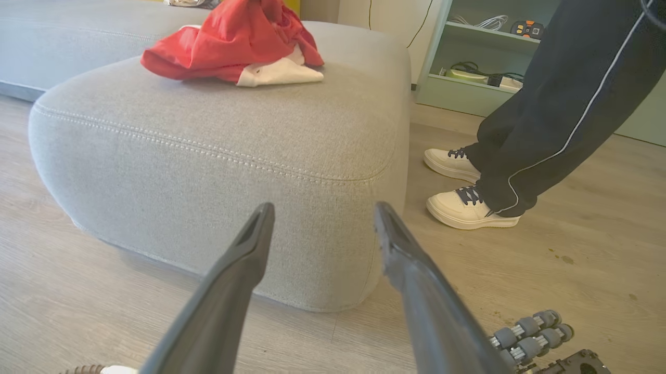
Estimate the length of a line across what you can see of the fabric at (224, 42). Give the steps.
Real size: about 21.9 cm
Edge pixels: (141, 60), (303, 26)
Size in pixels = sqrt((303 - 141)^2 + (60 - 26)^2) = 166 px
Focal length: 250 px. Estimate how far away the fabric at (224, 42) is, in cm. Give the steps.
Depth = focal length * real size / size in pixels = 250 * 21.9 / 166 = 33.0 cm
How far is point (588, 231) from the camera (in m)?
0.765
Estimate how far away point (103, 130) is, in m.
0.297
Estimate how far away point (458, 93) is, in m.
1.391
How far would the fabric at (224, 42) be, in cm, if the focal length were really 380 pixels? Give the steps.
Depth = focal length * real size / size in pixels = 380 * 21.9 / 166 = 50.1 cm
